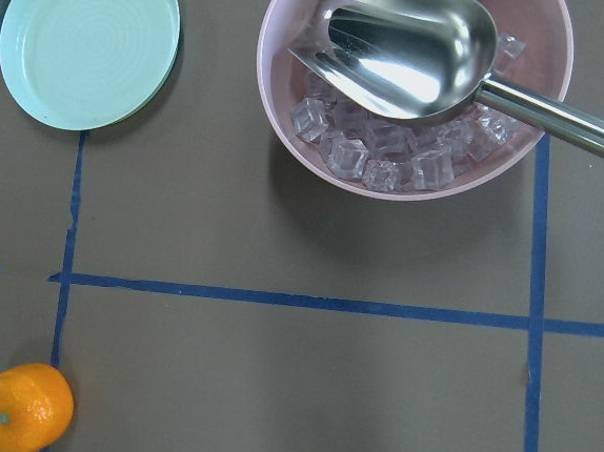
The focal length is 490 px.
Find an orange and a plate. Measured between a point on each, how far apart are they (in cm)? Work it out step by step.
Orange: pixel (25, 404), depth ≈ 39.4 cm
Plate: pixel (88, 45), depth ≈ 47.7 cm
Gap across the image ≈ 32.2 cm
Depth gap = 47.7 - 39.4 = 8.3 cm
Straight-line distance = sqrt(gap across the image^2 + depth gap^2) = sqrt(32.2^2 + 8.3^2) = 33.3 cm
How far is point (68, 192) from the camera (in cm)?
46.7
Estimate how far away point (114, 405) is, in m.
0.435
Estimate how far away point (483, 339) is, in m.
0.382
